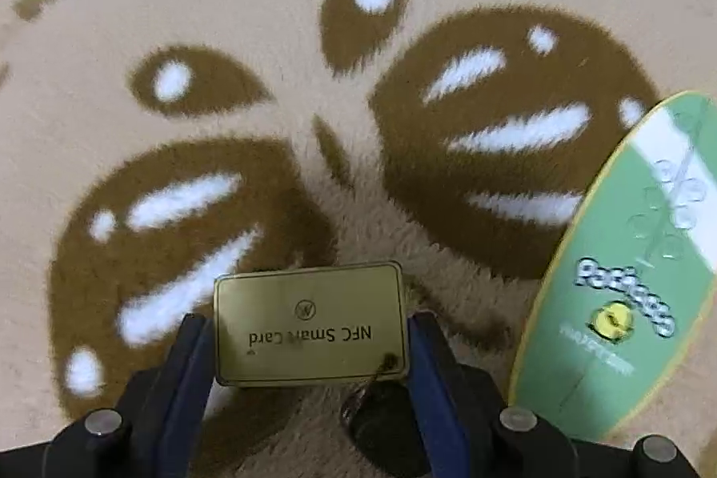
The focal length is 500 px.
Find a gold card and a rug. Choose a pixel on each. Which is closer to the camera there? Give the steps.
Gold card: at (322, 326), depth ≈ 11.7 cm
Rug: at (286, 44), depth ≈ 19.6 cm
Compare the depths: 11.7 < 19.6
Closer to the camera: gold card
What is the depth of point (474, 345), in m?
0.141
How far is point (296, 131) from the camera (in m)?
0.178
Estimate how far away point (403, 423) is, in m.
0.109
